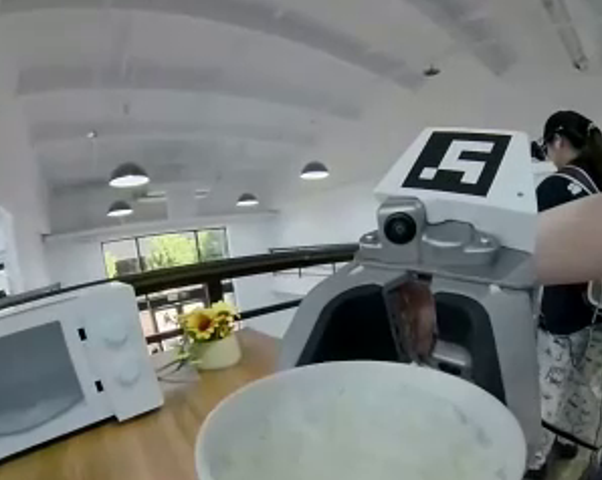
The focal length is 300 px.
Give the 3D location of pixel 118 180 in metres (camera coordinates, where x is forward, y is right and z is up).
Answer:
(3.689, -2.189, 0.816)

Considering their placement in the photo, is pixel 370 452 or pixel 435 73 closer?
pixel 370 452

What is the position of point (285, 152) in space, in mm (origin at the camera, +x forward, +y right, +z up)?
(6193, -304, 1696)

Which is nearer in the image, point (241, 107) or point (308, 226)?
point (241, 107)

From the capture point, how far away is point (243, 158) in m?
6.054

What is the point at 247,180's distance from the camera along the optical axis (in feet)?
22.194

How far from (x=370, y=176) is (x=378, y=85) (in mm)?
1516

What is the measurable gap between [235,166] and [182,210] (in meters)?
1.337

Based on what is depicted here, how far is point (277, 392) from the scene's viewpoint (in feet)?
0.359

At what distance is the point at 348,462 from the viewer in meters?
0.088

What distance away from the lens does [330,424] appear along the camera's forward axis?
0.334ft

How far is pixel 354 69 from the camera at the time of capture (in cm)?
436.0

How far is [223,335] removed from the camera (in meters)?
0.742

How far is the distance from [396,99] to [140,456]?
18.163 feet

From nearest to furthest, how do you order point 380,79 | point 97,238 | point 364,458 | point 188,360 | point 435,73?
1. point 364,458
2. point 188,360
3. point 435,73
4. point 380,79
5. point 97,238

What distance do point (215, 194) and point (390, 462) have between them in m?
6.837

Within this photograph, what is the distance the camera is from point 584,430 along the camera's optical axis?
2.537 feet
